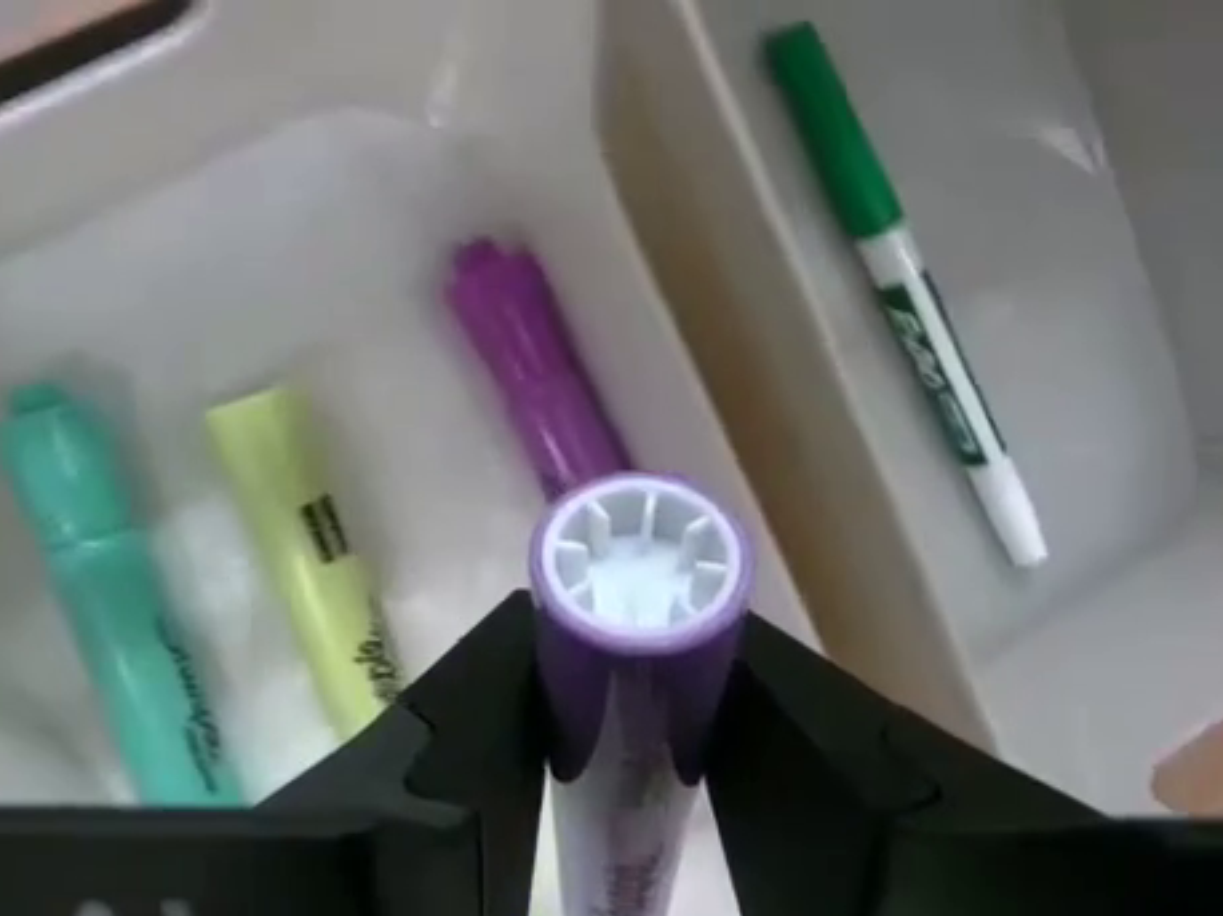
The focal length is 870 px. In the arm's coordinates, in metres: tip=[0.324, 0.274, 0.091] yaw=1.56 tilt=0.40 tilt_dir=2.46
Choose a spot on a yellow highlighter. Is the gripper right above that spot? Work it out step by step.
Yellow highlighter: pixel (300, 548)
Spot straight below the gripper: (513, 566)
Offset right in the image ≈ -0.042 m
Offset up in the image ≈ 0.007 m
Image right, in the arm's axes = (cos(yaw), sin(yaw)) = (cos(1.56), sin(1.56)) = (0.011, 1.000)
Image up, in the arm's axes = (-sin(yaw), cos(yaw)) = (-1.000, 0.011)
Move = offset right * image right + offset up * image up = -0.042 * (0.011, 1.000) + 0.007 * (-1.000, 0.011) = (-0.007, -0.042) m
New position = tip + move = (0.324, 0.274) + (-0.007, -0.042) = (0.317, 0.232) m
Distance to move = sqrt((-0.007)^2 + (-0.042)^2) = 0.043 m
Lined up (within 0.02 m)? 0.043 >= 0.02, so no
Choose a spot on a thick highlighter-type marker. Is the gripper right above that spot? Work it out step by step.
Thick highlighter-type marker: pixel (639, 695)
Spot straight below the gripper: (513, 566)
Offset right in the image ≈ -0.012 m, after correcting for the viewing angle (in raw pixels, the point is right of the landing spot)
Offset up in the image ≈ 0.003 m
Image right, in the arm's axes = (cos(yaw), sin(yaw)) = (cos(1.56), sin(1.56)) = (0.011, 1.000)
Image up, in the arm's axes = (-sin(yaw), cos(yaw)) = (-1.000, 0.011)
Move = offset right * image right + offset up * image up = -0.012 * (0.011, 1.000) + 0.003 * (-1.000, 0.011) = (-0.003, -0.012) m
New position = tip + move = (0.324, 0.274) + (-0.003, -0.012) = (0.321, 0.262) m
Distance to move = sqrt((-0.003)^2 + (-0.012)^2) = 0.012 m
Lined up (within 0.02 m)? 0.012 < 0.02, so yes
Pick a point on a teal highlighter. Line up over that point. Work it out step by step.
Teal highlighter: pixel (108, 602)
Spot straight below the gripper: (513, 566)
Offset right in the image ≈ -0.076 m
Offset up in the image ≈ -0.002 m
Image right, in the arm's axes = (cos(yaw), sin(yaw)) = (cos(1.56), sin(1.56)) = (0.011, 1.000)
Image up, in the arm's axes = (-sin(yaw), cos(yaw)) = (-1.000, 0.011)
Move = offset right * image right + offset up * image up = -0.076 * (0.011, 1.000) + (-0.002) * (-1.000, 0.011) = (0.001, -0.076) m
New position = tip + move = (0.324, 0.274) + (0.001, -0.076) = (0.325, 0.198) m
Distance to move = sqrt(0.001^2 + (-0.076)^2) = 0.076 m
Lined up before moving (within 0.02 m)? 0.076 >= 0.02, so no
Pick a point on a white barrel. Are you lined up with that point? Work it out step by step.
White barrel: pixel (906, 281)
Spot straight below the gripper: (513, 566)
Offset right in the image ≈ 0.084 m
Offset up in the image ≈ 0.061 m
Image right, in the arm's axes = (cos(yaw), sin(yaw)) = (cos(1.56), sin(1.56)) = (0.011, 1.000)
Image up, in the arm's axes = (-sin(yaw), cos(yaw)) = (-1.000, 0.011)
Move = offset right * image right + offset up * image up = 0.084 * (0.011, 1.000) + 0.061 * (-1.000, 0.011) = (-0.060, 0.085) m
New position = tip + move = (0.324, 0.274) + (-0.060, 0.085) = (0.264, 0.359) m
Distance to move = sqrt((-0.060)^2 + 0.085^2) = 0.104 m
Lined up (within 0.02 m)? 0.104 >= 0.02, so no
